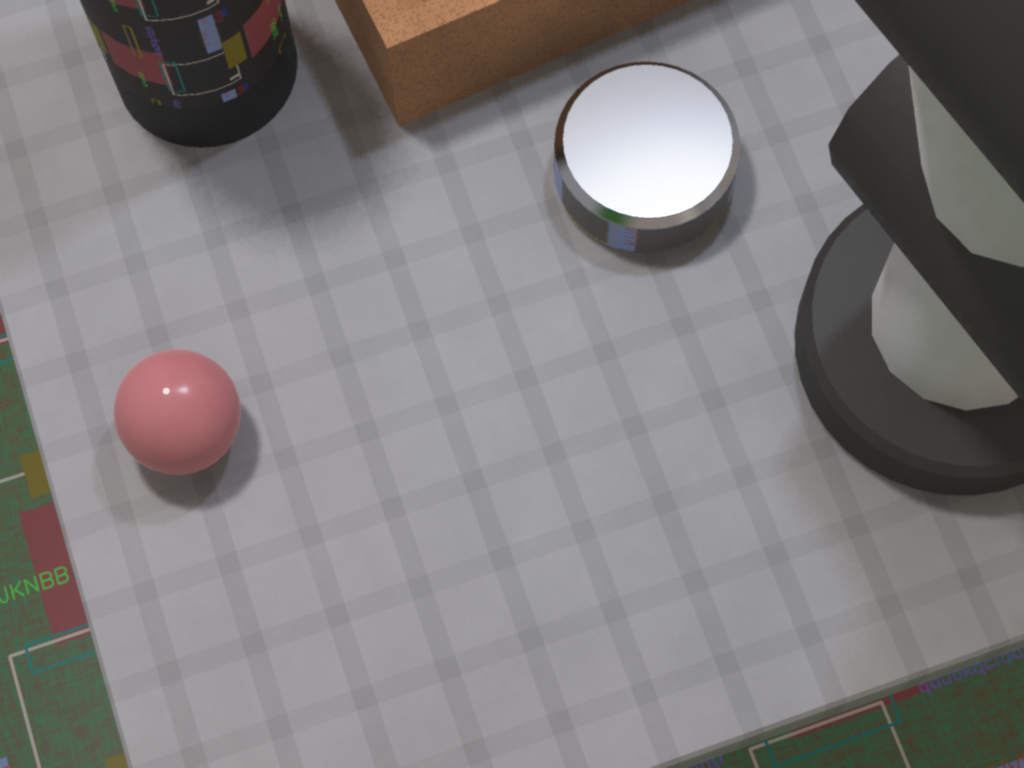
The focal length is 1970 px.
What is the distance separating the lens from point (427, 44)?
2.887ft

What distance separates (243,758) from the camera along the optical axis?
838 mm

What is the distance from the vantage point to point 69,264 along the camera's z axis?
916 millimetres

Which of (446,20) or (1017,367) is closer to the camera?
(1017,367)

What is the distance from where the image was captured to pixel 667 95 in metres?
0.902

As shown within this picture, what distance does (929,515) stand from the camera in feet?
2.853

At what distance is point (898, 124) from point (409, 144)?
0.966 feet

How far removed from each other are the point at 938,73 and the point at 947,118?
0.100m

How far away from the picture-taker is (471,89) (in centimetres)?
93.7

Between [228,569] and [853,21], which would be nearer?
[228,569]

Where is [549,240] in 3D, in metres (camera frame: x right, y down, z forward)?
(0.017, -0.067, 0.917)

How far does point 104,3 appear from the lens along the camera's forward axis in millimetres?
821

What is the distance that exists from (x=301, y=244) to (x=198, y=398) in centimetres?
11.3

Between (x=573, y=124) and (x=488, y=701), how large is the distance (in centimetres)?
26.3

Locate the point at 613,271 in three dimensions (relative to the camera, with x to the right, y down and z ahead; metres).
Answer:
(0.047, -0.052, 0.911)

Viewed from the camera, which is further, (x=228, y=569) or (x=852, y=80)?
(x=852, y=80)

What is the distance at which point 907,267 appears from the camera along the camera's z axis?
0.784 meters
